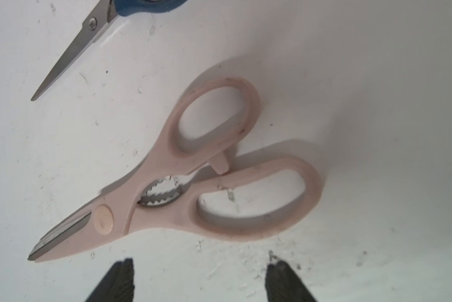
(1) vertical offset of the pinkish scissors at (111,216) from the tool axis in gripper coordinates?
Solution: down by 4.4 cm
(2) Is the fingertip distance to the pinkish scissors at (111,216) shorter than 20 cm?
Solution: yes
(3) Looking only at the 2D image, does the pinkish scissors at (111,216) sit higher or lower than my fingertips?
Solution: higher
